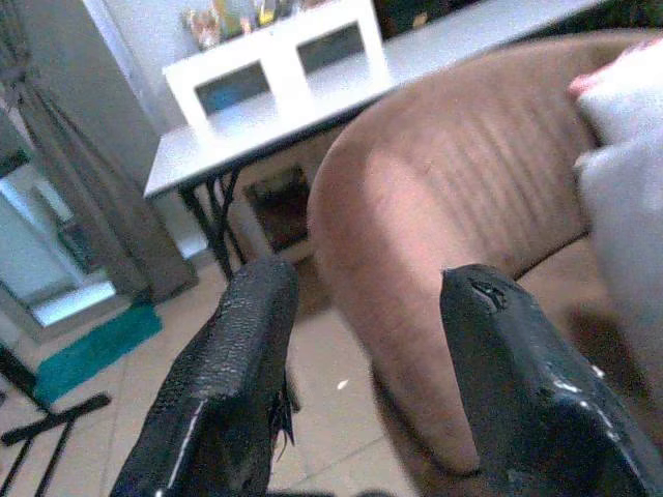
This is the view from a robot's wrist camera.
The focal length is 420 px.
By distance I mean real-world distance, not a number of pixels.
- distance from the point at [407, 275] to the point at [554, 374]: 426 millimetres
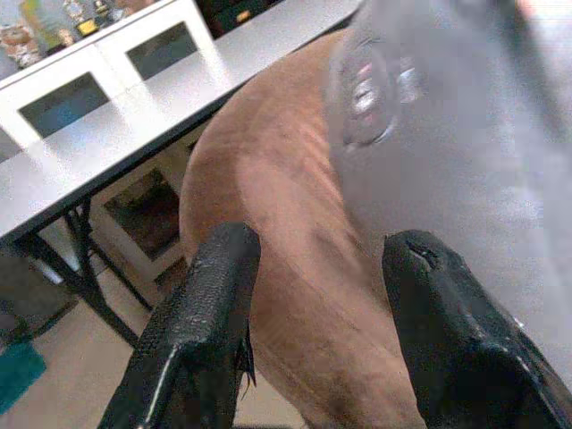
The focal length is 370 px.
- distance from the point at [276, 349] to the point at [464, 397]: 290 millimetres
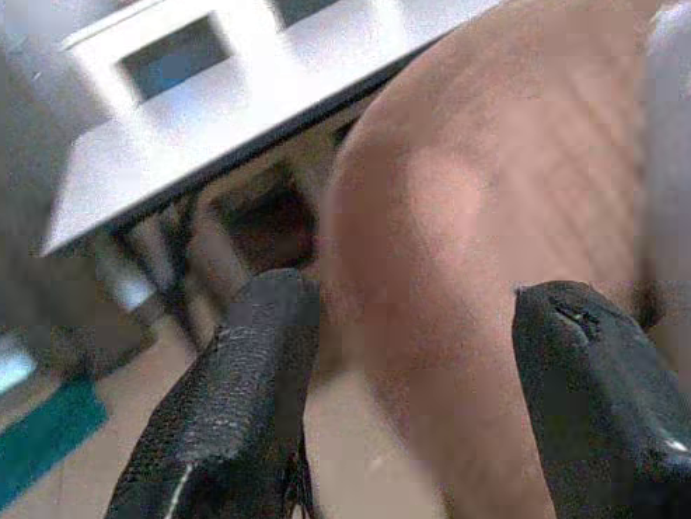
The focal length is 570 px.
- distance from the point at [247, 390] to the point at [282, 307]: 15 millimetres
